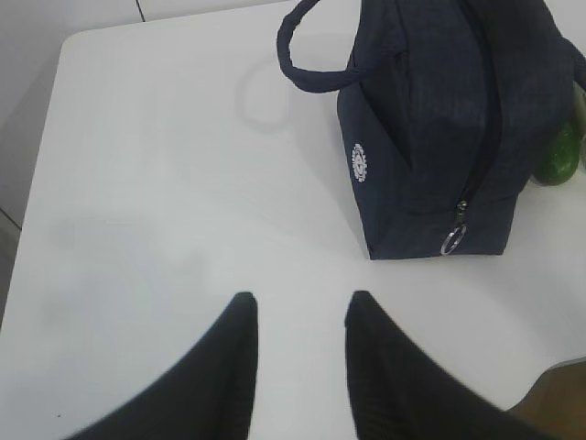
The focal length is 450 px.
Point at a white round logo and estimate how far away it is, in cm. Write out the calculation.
Location: (359, 158)
Edges: (359, 144), (359, 181)
Apparent size = 181 - 144 = 37 px
Physical size ≈ 3.4 cm
Distance from the camera = focal length * physical size / apparent size = 450 * 3.4 / 37 = 41.4 cm
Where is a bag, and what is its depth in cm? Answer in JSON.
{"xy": [454, 98], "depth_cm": 28.1}
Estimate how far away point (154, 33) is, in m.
0.640
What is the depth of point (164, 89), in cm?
56.8
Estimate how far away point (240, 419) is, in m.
0.095
